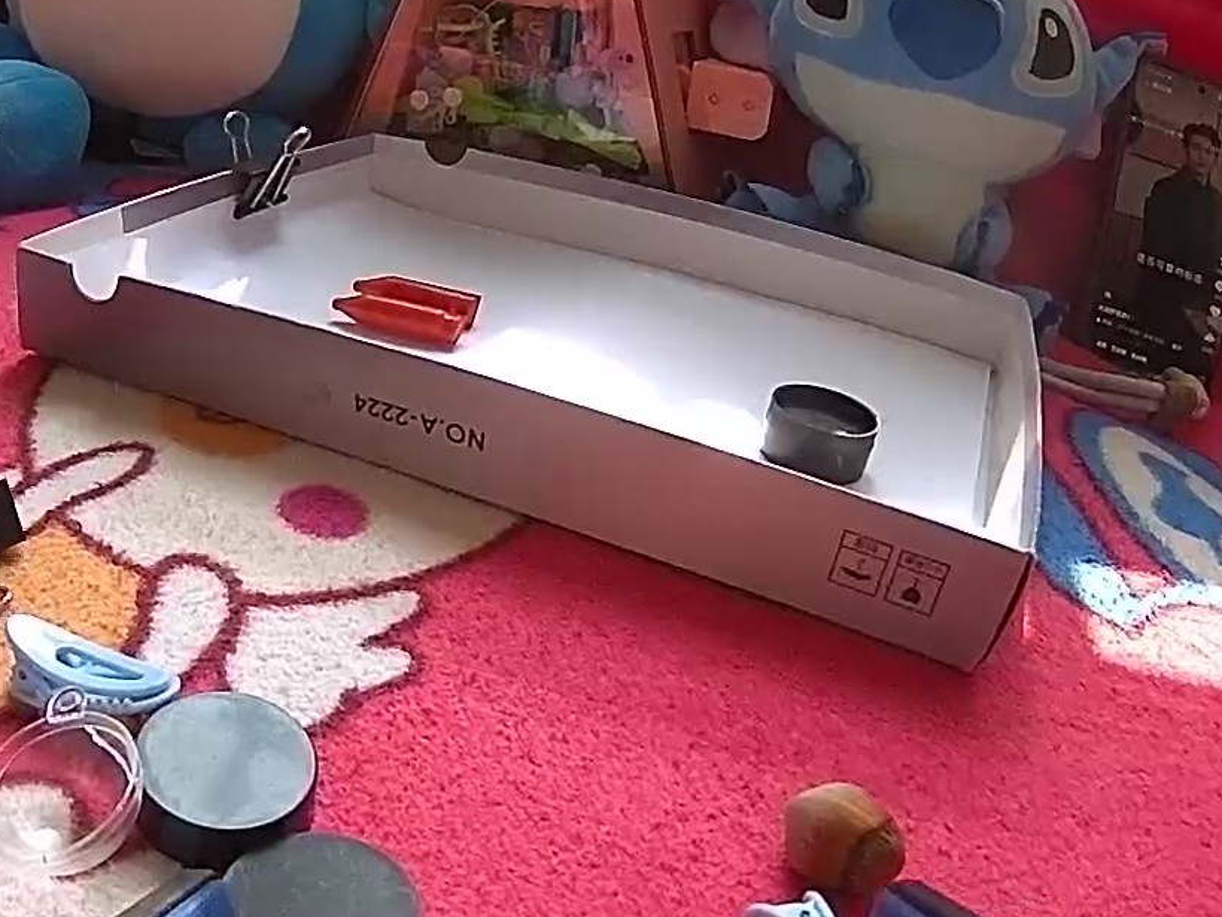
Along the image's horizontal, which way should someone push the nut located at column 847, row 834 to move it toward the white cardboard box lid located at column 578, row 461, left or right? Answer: left
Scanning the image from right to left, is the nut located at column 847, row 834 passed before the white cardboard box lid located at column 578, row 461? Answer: yes
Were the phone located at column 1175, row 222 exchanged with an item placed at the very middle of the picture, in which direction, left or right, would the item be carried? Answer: right
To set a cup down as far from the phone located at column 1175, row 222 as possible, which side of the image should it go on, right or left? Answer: left
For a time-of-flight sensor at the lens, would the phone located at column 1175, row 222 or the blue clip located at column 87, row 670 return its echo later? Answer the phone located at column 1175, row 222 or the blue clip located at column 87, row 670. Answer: the phone
